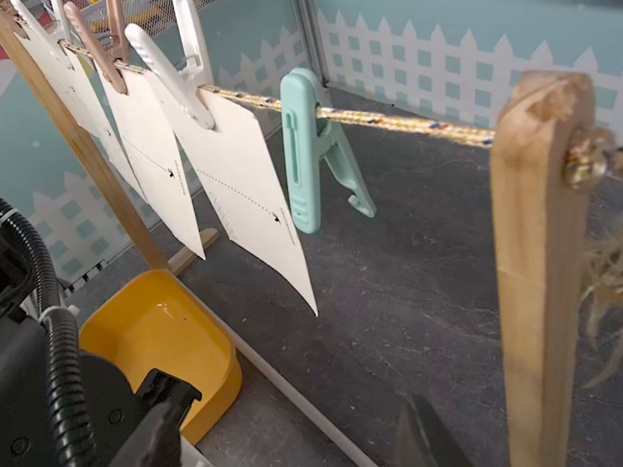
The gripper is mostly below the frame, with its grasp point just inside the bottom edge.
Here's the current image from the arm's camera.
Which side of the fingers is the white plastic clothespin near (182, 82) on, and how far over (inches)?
Roughly 1.9 in left for the white plastic clothespin near (182, 82).

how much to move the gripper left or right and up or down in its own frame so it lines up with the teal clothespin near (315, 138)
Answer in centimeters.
Aligning the claw with the teal clothespin near (315, 138) in the gripper's frame takes 1.0 cm right and 3.5 cm up.

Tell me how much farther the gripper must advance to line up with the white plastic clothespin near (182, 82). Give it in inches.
Around 5.5 in to go.

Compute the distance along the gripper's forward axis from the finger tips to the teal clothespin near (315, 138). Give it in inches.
Roughly 3.3 in.

